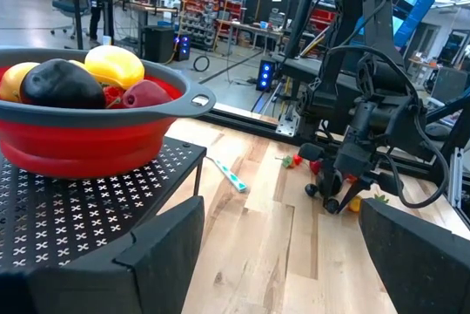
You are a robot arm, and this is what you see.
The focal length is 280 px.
**From the fingertips, how would one move along the gripper's axes to arrive at the red bowl located at (82,131) (centimeters)? Tell me briefly.**
Move the gripper 12.9 cm to the left, 0.9 cm up and 8.8 cm forward.

